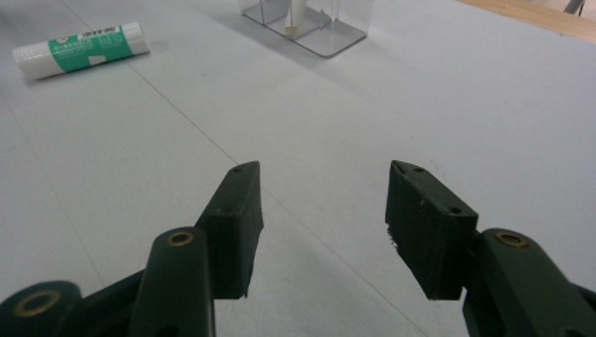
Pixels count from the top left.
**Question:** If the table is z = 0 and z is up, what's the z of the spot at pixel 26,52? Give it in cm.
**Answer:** The spot at pixel 26,52 is 2 cm above the table.

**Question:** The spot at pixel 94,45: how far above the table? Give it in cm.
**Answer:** The spot at pixel 94,45 is 2 cm above the table.

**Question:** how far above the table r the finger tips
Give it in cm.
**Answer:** The tool tip's height over the table is 6 cm.

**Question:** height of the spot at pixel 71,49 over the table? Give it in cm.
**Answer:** Relative to the table, the height of the spot at pixel 71,49 is 2 cm.

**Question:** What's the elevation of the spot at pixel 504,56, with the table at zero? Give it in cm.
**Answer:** Relative to the table, the height of the spot at pixel 504,56 is 0 cm.

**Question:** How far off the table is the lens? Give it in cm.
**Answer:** The camera is 15 cm above the table.

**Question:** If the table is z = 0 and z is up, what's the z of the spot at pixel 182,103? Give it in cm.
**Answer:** Relative to the table, the height of the spot at pixel 182,103 is 0 cm.

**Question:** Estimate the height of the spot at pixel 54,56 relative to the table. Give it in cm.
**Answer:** The spot at pixel 54,56 is 2 cm above the table.

